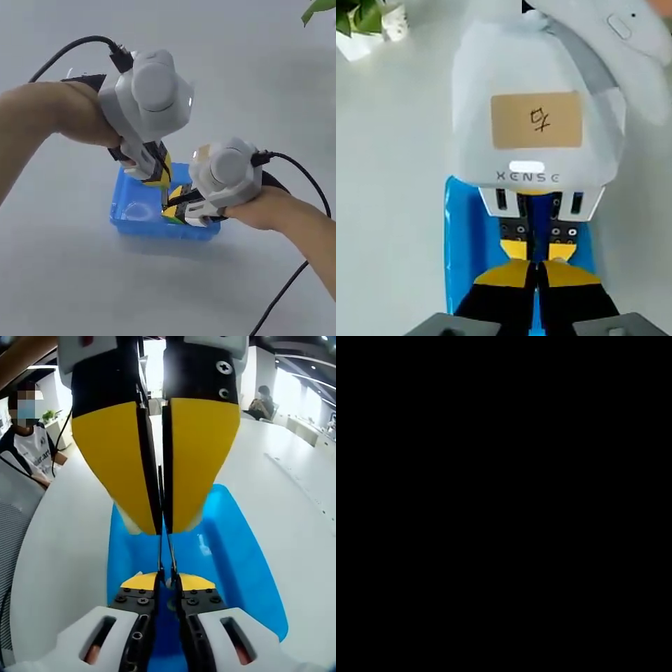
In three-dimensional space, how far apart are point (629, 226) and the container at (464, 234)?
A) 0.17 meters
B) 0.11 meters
A
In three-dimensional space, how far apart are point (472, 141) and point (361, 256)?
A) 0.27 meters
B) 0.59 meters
A
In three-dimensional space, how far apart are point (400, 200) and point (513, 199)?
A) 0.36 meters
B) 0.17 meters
B
